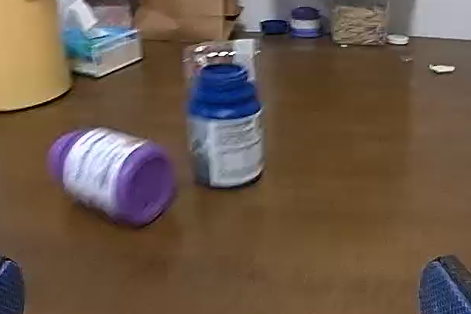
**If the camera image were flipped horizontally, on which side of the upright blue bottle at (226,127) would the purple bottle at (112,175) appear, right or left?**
right

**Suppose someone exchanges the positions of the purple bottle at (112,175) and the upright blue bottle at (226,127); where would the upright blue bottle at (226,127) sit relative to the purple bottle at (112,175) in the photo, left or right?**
left

